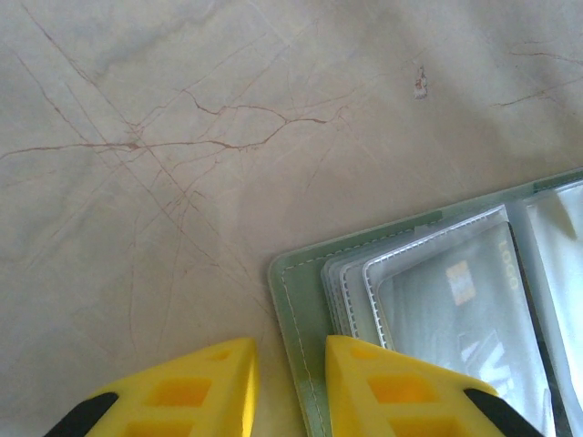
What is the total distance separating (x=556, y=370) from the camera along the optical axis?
117mm

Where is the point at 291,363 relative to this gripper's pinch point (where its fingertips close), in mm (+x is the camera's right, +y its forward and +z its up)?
(1, 2, -3)

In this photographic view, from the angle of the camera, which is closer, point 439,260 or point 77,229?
point 77,229

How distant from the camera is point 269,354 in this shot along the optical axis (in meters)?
0.10

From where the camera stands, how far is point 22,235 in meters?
0.08

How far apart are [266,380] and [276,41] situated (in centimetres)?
9.2

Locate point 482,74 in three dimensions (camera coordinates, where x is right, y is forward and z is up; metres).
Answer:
(0.069, 0.124, 0.051)

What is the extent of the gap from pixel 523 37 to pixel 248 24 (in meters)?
0.10

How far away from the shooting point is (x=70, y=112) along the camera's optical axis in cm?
8.2

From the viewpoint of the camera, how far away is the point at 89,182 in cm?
8.2

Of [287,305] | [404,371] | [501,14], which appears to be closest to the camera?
[404,371]

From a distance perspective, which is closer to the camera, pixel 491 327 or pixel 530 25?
pixel 491 327

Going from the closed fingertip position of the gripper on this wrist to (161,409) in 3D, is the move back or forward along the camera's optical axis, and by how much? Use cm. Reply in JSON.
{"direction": "back", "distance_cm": 3.5}

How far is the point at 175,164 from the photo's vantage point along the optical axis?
0.292 feet

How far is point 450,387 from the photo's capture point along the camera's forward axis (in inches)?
2.49

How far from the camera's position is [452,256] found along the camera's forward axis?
103 mm

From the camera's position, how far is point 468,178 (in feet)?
0.39

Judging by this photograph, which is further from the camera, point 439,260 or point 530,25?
point 530,25

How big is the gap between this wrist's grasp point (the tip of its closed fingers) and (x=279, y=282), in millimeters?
19

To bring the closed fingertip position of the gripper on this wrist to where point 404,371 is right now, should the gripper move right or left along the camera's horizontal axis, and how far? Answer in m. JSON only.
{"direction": "right", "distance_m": 0.022}

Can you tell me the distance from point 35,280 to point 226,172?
1.96 inches

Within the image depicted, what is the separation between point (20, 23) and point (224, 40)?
0.05m

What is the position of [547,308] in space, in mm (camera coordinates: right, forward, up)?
(87, 117, -29)

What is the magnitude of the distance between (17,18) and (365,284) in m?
0.10

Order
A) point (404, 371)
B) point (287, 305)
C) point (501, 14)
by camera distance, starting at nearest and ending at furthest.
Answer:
point (404, 371) → point (287, 305) → point (501, 14)

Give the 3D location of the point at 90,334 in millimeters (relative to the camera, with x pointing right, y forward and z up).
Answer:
(-45, 81, -26)

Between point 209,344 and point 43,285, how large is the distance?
40mm
